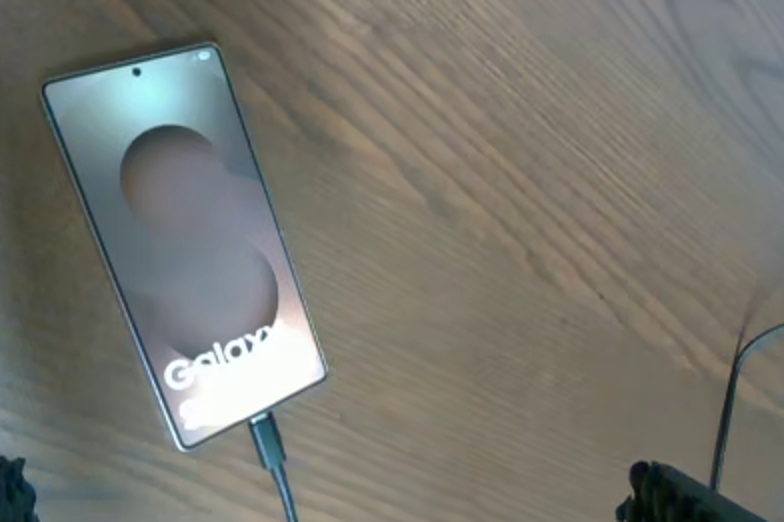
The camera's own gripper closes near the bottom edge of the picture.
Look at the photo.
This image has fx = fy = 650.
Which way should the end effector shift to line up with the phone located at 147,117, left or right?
Left.
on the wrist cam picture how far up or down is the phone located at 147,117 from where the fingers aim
Up: 1.1 centimeters.
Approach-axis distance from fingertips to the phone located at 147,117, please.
19.6 centimeters.
